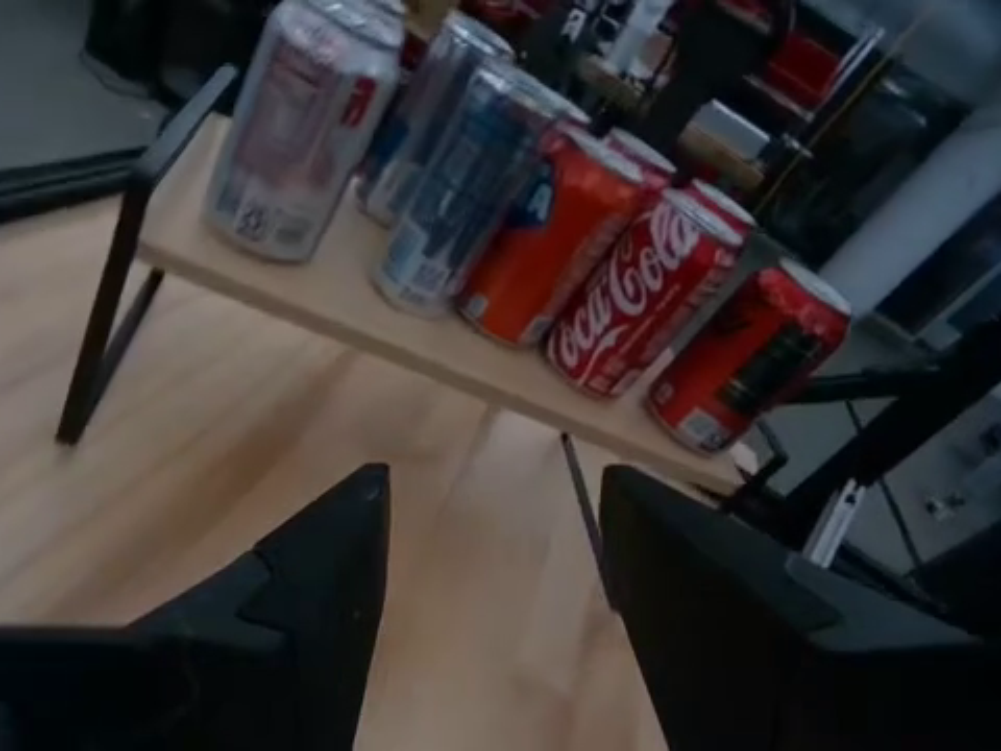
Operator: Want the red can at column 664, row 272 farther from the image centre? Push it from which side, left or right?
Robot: Left.
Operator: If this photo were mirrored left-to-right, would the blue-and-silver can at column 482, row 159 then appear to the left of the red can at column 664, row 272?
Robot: No.
